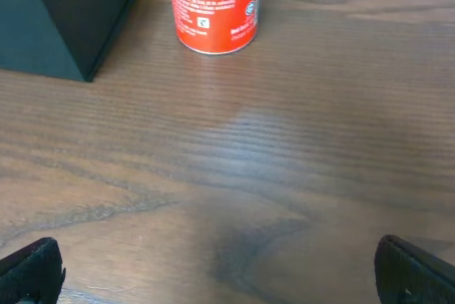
The box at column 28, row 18 is positioned to the gripper's left.
In the eye-in-hand camera, the up/down gap between the gripper's aim and the box is 59 mm up.
